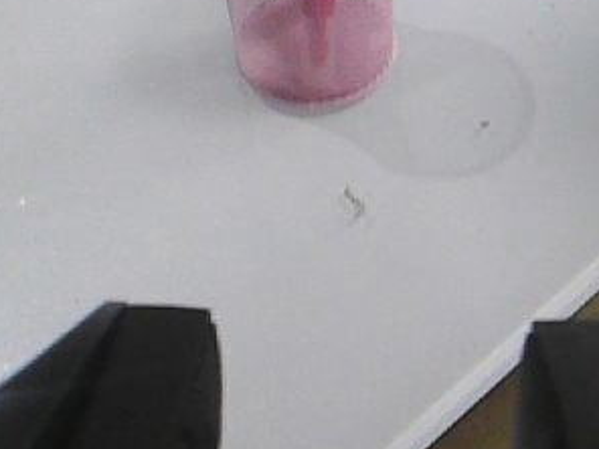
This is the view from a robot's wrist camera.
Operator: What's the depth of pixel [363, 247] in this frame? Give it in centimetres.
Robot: 43.2
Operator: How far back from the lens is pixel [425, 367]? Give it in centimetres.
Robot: 40.1
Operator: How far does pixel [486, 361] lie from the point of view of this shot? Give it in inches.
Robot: 15.8
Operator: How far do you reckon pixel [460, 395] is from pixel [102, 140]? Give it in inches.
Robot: 8.2
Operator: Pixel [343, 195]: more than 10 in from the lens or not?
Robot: Yes
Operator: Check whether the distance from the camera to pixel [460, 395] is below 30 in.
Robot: Yes
